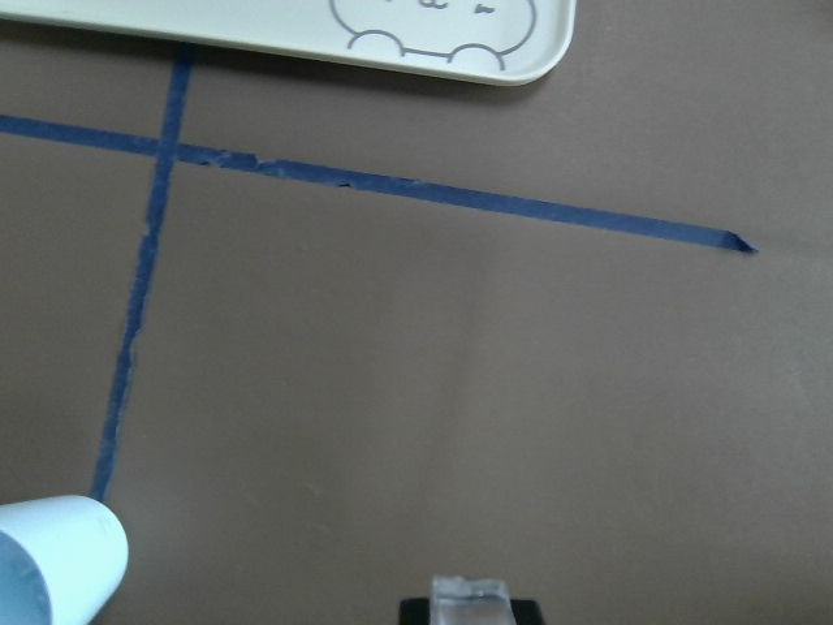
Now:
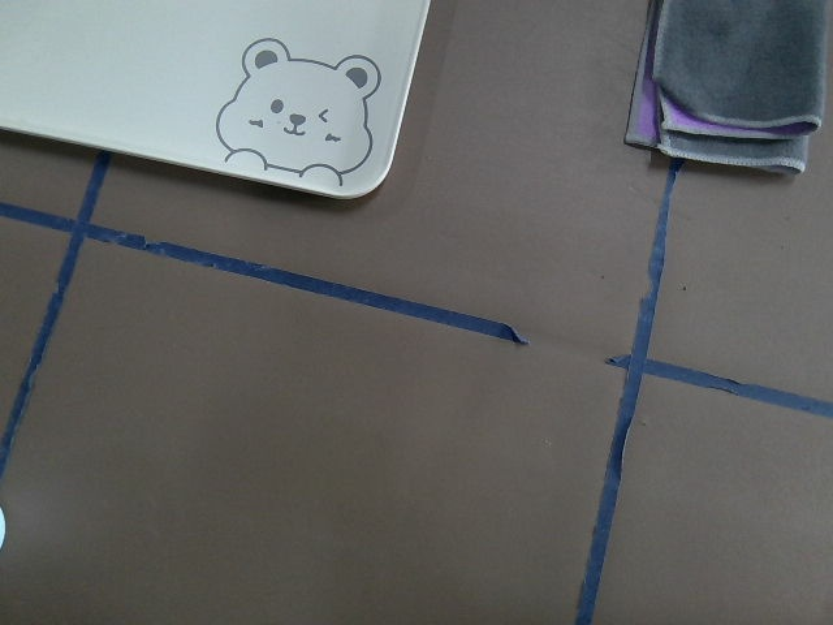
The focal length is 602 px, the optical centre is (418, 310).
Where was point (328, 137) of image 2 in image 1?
[478, 8]
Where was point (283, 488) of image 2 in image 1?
[474, 458]
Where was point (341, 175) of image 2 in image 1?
[502, 56]
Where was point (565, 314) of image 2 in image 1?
[798, 213]
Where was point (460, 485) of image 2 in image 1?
[692, 432]
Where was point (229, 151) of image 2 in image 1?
[352, 35]
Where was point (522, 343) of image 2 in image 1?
[751, 251]
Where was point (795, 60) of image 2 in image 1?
out of view
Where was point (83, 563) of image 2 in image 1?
[233, 574]
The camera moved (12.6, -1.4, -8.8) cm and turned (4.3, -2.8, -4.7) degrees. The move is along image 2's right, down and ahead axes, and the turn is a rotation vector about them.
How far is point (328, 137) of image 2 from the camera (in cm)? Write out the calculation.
In image 1: (478, 8)
Lens distortion: small
With the camera's turn undone = (478, 8) rotated by (-4.3, 2.8, 4.7) degrees = (527, 68)
Parallax in x = 527 - 328 = 199 px
Pixels from centre = 527 - 418 = 109 px
Depth = (focal length * move right - pixels from centre * move ahead) / parallax = (602 * 12.6 - 109 * (-8.8)) / 199 = (7585.2 - (-959.2)) / 199 = 8544.4 / 199 = 42.9 cm
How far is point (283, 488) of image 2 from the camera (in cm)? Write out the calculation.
In image 1: (474, 458)
Lens distortion: small
With the camera's turn undone = (474, 458) rotated by (-4.3, 2.8, 4.7) degrees = (491, 513)
Parallax in x = 491 - 283 = 208 px
Pixels from centre = 491 - 418 = 73 px
Depth = (focal length * move right - pixels from centre * move ahead) / parallax = (602 * 12.6 - 73 * (-8.8)) / 208 = (7585.2 - (-642.4)) / 208 = 8227.6 / 208 = 39.6 cm
